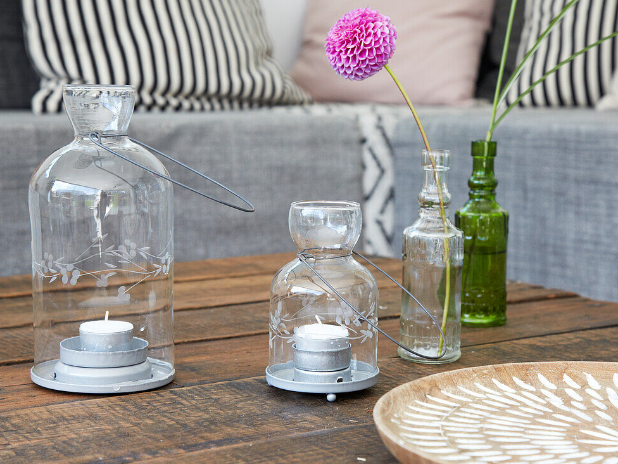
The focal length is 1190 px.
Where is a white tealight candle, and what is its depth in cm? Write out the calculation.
Position in the image: (106, 335)
Edges: (78, 335), (132, 335)
Span in the image = 132 - 78 = 54 px
Actual span: about 3.8 cm
Distance = focal length * actual span / span in the image = 1190 * 3.8 / 54 = 83.7 cm
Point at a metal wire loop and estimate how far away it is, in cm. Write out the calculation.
Position in the image: (99, 144)
Edges: (88, 134), (254, 208)
Span in the image = sqrt((254 - 88)^2 + (208 - 134)^2) = 182 px
Actual span: about 12.9 cm
Distance = focal length * actual span / span in the image = 1190 * 12.9 / 182 = 84.3 cm
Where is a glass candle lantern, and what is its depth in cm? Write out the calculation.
Position in the image: (102, 255)
Edges: (97, 87), (104, 390)
Span in the image = sqrt((104 - 97)^2 + (390 - 87)^2) = 303 px
Actual span: about 22.1 cm
Distance = focal length * actual span / span in the image = 1190 * 22.1 / 303 = 86.8 cm
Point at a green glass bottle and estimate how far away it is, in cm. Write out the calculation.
Position in the image: (483, 243)
Edges: (483, 140), (484, 326)
Span in the image = sqrt((484 - 483)^2 + (326 - 140)^2) = 186 px
Actual span: about 16.1 cm
Distance = focal length * actual span / span in the image = 1190 * 16.1 / 186 = 103.0 cm
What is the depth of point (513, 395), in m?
0.77
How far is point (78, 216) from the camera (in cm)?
86.3
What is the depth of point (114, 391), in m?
0.81
